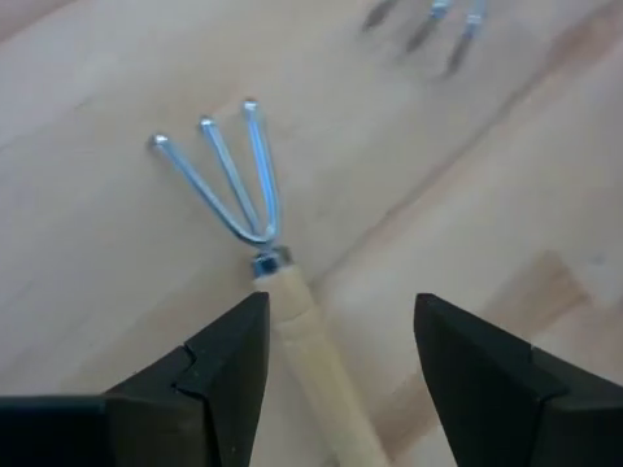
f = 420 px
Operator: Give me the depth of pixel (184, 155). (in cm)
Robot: Around 16 centimetres
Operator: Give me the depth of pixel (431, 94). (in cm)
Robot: Around 19 centimetres
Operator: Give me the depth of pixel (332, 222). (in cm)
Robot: Around 17 centimetres
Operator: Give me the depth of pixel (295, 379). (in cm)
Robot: Around 16 centimetres
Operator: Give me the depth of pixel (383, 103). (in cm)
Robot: Around 18 centimetres
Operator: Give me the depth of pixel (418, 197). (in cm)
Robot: Around 18 centimetres
